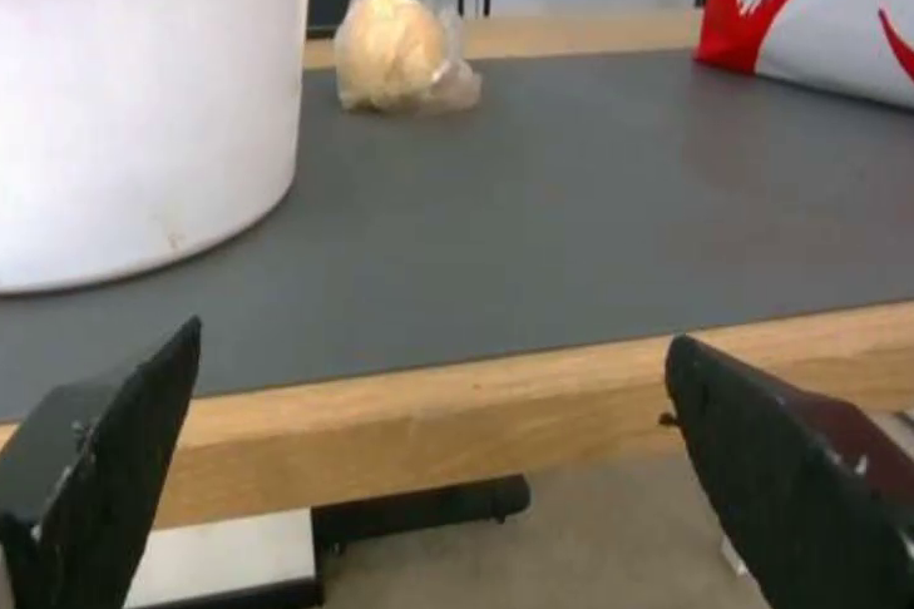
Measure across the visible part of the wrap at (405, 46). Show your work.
Actual size: about 8.8 cm
Opposite edges: (332, 46), (462, 46)
Apparent size = 462 - 332 = 130 px
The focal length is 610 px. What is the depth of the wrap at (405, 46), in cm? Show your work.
Depth = focal length * actual size / apparent size = 610 * 8.8 / 130 = 41.3 cm
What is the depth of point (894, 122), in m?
0.390
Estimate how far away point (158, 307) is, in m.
0.232
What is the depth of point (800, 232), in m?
0.276
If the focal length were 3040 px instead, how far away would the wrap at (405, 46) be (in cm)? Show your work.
Depth = focal length * actual size / apparent size = 3040 * 8.8 / 130 = 205.8 cm
